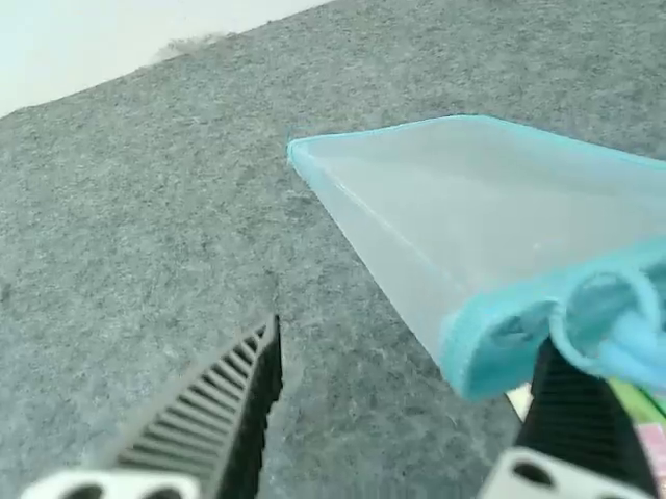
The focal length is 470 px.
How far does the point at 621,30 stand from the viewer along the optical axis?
356mm

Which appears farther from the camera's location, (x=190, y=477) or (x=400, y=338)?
(x=400, y=338)

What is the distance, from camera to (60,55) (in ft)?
1.278

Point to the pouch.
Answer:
(489, 208)

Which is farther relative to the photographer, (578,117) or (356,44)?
(356,44)

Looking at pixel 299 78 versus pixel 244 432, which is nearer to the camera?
pixel 244 432

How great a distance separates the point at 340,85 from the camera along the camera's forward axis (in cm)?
36.7

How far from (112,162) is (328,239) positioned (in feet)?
0.612

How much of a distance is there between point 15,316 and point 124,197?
3.99 inches

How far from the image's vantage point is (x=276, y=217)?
29.8cm

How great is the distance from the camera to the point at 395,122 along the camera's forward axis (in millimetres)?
334

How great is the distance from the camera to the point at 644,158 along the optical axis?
0.281 m

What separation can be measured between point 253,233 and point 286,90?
142 millimetres

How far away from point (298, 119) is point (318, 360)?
19.3 cm

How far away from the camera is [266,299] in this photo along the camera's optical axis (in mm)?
264

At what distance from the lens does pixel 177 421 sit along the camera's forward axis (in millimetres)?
87

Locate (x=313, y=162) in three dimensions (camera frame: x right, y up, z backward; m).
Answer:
(-0.012, 0.057, -0.306)

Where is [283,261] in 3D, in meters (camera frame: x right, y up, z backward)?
(-0.028, -0.006, -0.278)
